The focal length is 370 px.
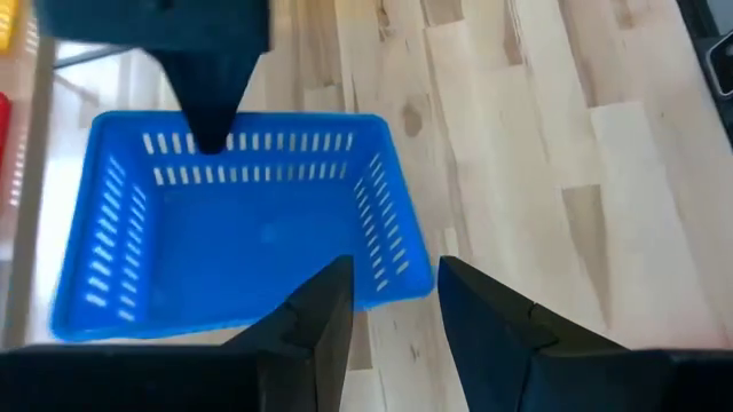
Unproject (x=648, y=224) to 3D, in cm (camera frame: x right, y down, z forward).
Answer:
(23.0, 1.3, 30.2)

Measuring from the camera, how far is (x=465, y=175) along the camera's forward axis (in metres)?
0.34

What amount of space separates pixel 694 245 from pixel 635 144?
0.09m

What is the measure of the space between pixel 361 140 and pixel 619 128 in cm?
24.2

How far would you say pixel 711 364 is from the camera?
3.5 centimetres

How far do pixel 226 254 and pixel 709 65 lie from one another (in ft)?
1.36

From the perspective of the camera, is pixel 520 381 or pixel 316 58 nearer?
pixel 520 381

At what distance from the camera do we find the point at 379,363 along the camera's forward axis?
1.055 feet

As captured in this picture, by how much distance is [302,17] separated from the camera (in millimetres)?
420

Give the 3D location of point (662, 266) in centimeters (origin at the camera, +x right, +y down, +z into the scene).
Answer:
(23.5, 4.5, 29.4)

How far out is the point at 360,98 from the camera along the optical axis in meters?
0.38

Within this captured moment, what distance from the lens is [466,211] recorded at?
1.100 feet

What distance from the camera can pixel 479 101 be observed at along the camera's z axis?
356 millimetres

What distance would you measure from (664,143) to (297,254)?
12.56 inches

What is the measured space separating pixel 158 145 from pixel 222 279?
0.08 metres

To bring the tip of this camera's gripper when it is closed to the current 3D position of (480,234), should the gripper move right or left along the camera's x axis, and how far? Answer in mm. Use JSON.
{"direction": "right", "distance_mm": 88}

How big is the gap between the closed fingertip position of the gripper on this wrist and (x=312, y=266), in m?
0.13

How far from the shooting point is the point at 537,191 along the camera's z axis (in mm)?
326

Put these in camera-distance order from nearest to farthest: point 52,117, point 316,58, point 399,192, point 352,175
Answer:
1. point 399,192
2. point 352,175
3. point 316,58
4. point 52,117

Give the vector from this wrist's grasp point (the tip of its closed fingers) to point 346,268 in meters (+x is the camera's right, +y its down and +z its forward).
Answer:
(-0.016, -0.004, -0.015)

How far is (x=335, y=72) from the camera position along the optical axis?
0.40m

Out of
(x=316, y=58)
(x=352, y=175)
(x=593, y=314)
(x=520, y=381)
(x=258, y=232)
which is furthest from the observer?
(x=316, y=58)

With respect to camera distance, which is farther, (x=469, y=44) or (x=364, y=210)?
(x=469, y=44)

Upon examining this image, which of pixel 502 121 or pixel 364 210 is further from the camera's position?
pixel 502 121

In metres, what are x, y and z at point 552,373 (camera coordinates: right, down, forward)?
(0.027, 0.024, 0.054)

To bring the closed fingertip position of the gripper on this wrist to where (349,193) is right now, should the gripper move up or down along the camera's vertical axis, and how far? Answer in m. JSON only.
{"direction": "up", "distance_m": 0.030}

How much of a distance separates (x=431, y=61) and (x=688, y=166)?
24.4cm
